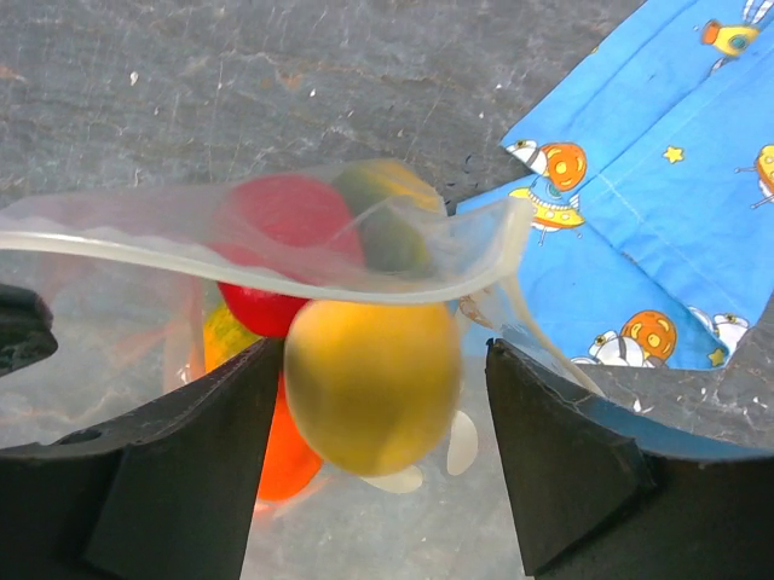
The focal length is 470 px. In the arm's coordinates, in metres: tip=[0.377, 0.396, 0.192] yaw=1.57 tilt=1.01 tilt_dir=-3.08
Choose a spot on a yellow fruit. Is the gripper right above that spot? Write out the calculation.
Yellow fruit: at (370, 404)
Where the gripper would land: (381, 344)
Error right in the image ~ -0.002 m
Error up in the image ~ -0.017 m
Image right, in the arm's axes = (cos(yaw), sin(yaw)) = (cos(1.57), sin(1.57)) = (0.001, 1.000)
Image up, in the arm's axes = (-sin(yaw), cos(yaw)) = (-1.000, 0.001)
Move = error right * image right + error up * image up = -0.002 * (0.001, 1.000) + (-0.017) * (-1.000, 0.001) = (0.017, -0.002) m
New position = tip + move = (0.377, 0.396) + (0.017, -0.002) = (0.394, 0.394) m
Length of the move = sqrt(0.017**2 + (-0.002)**2) = 0.017 m
Lined up (within 0.02 m)? 0.017 < 0.02, so yes
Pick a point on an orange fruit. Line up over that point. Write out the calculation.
Orange fruit: at (290, 465)
Where the gripper would land: (381, 344)
Error right in the image ~ -0.056 m
Error up in the image ~ -0.061 m
Image right, in the arm's axes = (cos(yaw), sin(yaw)) = (cos(1.57), sin(1.57)) = (0.001, 1.000)
Image up, in the arm's axes = (-sin(yaw), cos(yaw)) = (-1.000, 0.001)
Move = error right * image right + error up * image up = -0.056 * (0.001, 1.000) + (-0.061) * (-1.000, 0.001) = (0.061, -0.056) m
New position = tip + move = (0.377, 0.396) + (0.061, -0.056) = (0.438, 0.340) m
Length of the move = sqrt(0.061**2 + (-0.056)**2) = 0.083 m
Already lined up (within 0.02 m)? 0.083 >= 0.02, so no
